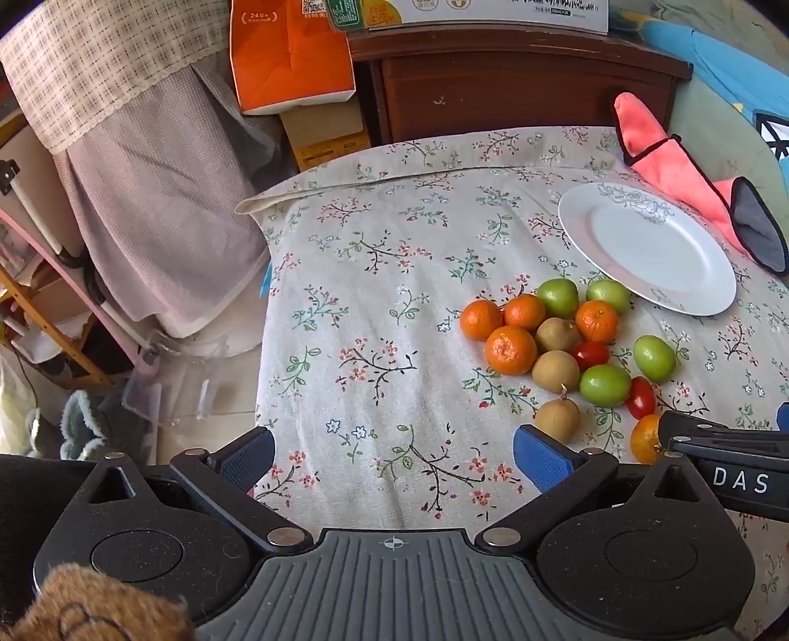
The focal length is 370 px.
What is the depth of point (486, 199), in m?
0.36
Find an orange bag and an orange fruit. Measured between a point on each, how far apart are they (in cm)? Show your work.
Orange bag: at (289, 58), depth ≈ 38.2 cm
Orange fruit: at (511, 348), depth ≈ 22.1 cm
Gap across the image ≈ 45.0 cm
Depth gap = 38.2 − 22.1 = 16.1 cm
Distance = √(gap across the image² + depth gap²) = √(45.0² + 16.1²) = 47.8 cm
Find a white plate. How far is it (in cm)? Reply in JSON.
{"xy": [642, 241], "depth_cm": 29.9}
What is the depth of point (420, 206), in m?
0.36
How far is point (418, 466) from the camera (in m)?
0.21
